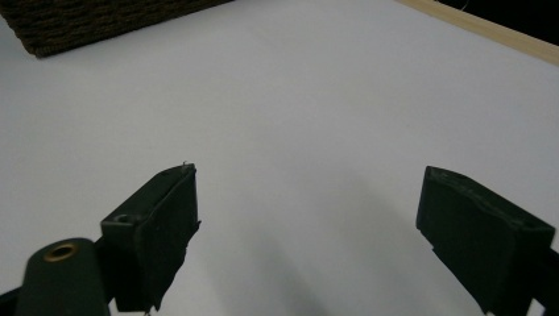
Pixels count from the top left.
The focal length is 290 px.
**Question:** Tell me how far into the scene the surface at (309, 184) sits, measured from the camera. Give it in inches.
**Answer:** 7.9

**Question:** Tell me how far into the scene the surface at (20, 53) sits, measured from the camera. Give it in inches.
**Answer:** 12.5

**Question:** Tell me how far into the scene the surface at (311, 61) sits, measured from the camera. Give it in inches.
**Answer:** 12.0

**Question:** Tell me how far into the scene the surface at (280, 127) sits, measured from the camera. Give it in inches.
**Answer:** 9.4

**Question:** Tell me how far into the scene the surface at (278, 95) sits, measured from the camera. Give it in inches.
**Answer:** 10.5

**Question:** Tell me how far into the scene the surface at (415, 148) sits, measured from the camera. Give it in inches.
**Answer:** 8.8

